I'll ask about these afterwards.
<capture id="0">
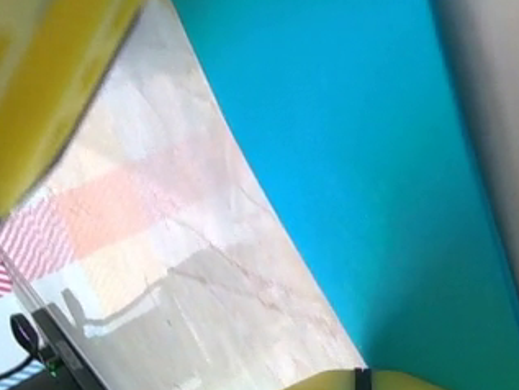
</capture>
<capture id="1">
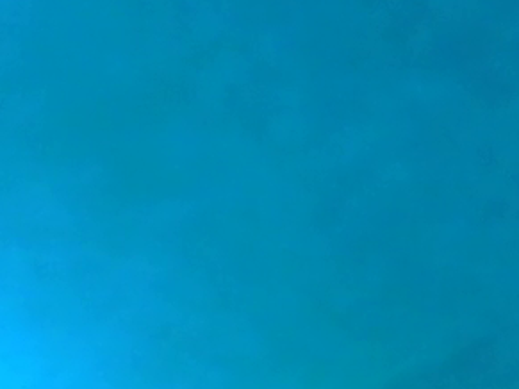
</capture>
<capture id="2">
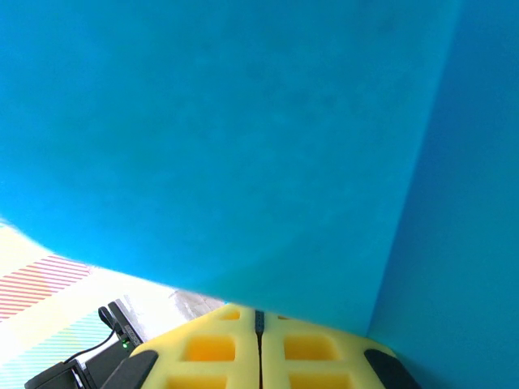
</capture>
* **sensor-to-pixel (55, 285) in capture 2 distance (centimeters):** 65.2
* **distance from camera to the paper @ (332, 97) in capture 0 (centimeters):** 7.4
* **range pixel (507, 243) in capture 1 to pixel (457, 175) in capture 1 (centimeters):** 0.6
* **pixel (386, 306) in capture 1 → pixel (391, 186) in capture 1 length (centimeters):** 1.0
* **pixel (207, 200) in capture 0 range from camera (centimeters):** 12.7
